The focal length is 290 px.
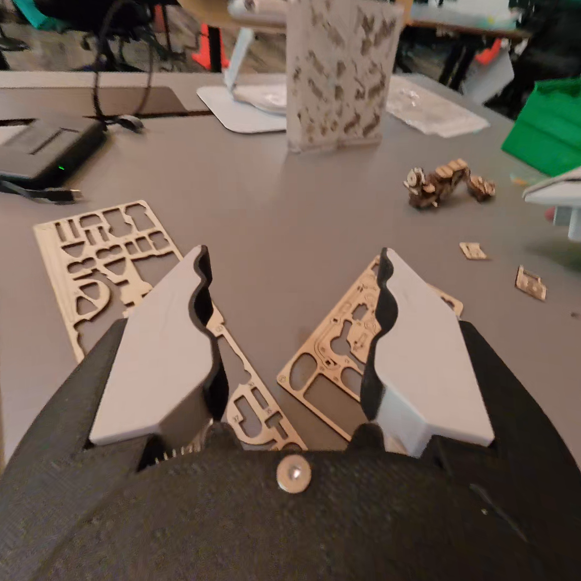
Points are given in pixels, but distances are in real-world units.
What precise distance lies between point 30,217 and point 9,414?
177 mm

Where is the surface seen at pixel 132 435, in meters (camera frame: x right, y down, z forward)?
(-0.033, 0.030, 0.062)

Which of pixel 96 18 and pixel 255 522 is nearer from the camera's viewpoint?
pixel 255 522

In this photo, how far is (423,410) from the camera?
0.065m

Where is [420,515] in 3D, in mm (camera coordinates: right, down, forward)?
(21, 35, 46)

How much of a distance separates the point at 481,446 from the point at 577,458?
22.2cm

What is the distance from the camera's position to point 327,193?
0.346 metres

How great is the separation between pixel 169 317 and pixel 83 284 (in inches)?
6.87

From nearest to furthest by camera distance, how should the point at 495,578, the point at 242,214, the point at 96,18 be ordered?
the point at 495,578
the point at 242,214
the point at 96,18

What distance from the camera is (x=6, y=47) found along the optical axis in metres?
2.157

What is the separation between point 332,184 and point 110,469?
14.12 inches

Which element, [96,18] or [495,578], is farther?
[96,18]

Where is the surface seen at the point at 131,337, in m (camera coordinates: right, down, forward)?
(-0.046, 0.013, 0.085)

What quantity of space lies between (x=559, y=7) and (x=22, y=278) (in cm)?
376.2

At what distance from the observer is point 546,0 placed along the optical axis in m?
2.311

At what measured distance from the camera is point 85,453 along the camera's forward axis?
5.9cm

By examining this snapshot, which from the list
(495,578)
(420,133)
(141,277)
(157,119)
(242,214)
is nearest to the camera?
(495,578)

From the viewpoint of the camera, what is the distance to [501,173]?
44.9cm

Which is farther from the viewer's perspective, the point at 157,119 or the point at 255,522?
the point at 157,119

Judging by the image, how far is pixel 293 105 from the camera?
1.153ft

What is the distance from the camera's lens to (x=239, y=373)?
7.80 inches

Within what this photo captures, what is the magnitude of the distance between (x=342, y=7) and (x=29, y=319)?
438 millimetres

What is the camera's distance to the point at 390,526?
46 mm
